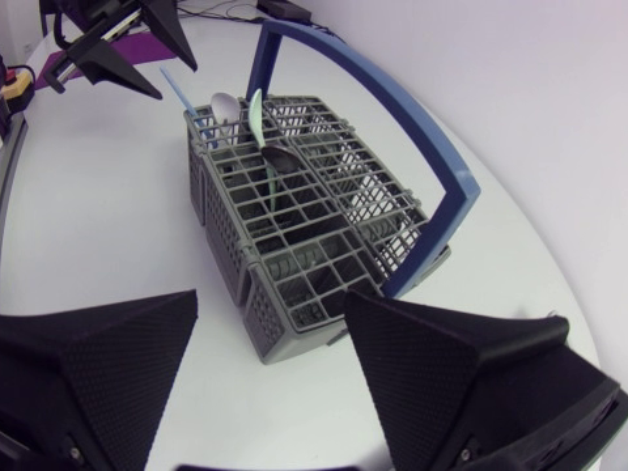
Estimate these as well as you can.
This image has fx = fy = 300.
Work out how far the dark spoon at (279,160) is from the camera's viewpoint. ~8.4 inches.
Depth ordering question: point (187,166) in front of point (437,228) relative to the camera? No.
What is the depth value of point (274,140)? ~9.3 inches.
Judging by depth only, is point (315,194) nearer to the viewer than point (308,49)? Yes.
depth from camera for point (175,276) ~10.6 inches.
